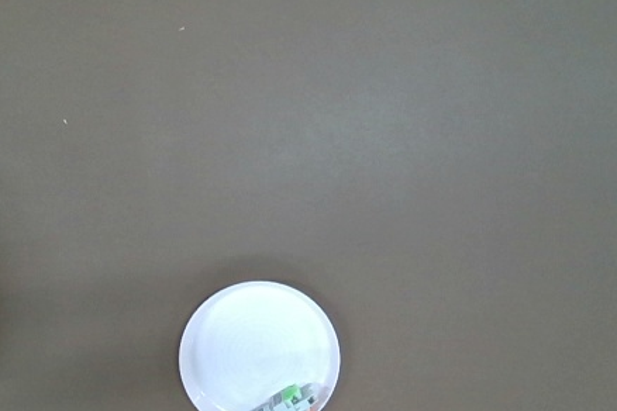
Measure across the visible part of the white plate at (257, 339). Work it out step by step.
Physical size ~ 18.2 cm
Opposite edges: (185, 385), (331, 325)
Size in the image = sqrt((331 - 185)**2 + (385 - 325)**2) = 158 px
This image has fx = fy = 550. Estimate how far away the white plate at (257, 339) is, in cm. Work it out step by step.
Distance = focal length * physical size / size in the image = 550 * 18.2 / 158 = 63.4 cm
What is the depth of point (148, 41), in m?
0.604
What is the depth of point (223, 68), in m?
0.607
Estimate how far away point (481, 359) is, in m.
0.642
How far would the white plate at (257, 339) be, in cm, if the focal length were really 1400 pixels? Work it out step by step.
Distance = focal length * physical size / size in the image = 1400 * 18.2 / 158 = 161.3 cm
